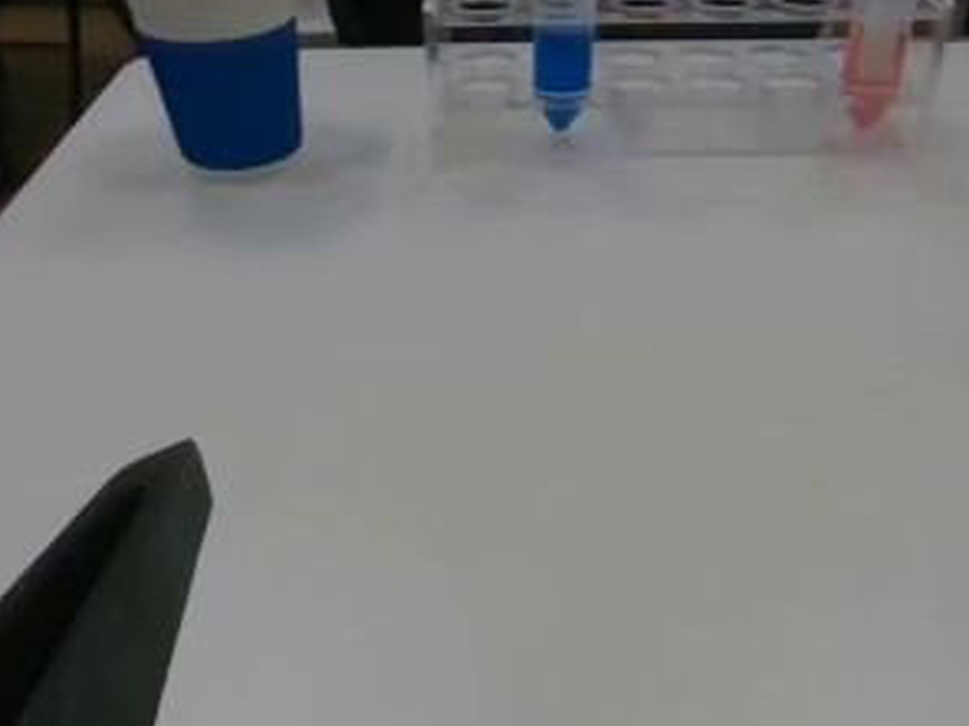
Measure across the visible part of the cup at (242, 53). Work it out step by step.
True span ≈ 6.4 cm
Endpoints: (149, 57), (297, 51)
Apparent span = sqrt((297 - 149)^2 + (57 - 51)^2) = 148 px
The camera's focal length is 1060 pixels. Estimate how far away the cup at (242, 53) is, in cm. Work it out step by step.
Distance = focal length * true span / apparent span = 1060 * 6.4 / 148 = 45.8 cm
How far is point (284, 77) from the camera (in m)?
0.48
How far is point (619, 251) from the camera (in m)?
0.45
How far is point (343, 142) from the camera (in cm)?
53.2
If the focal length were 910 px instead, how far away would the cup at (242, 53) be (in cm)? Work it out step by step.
Distance = focal length * true span / apparent span = 910 * 6.4 / 148 = 39.4 cm
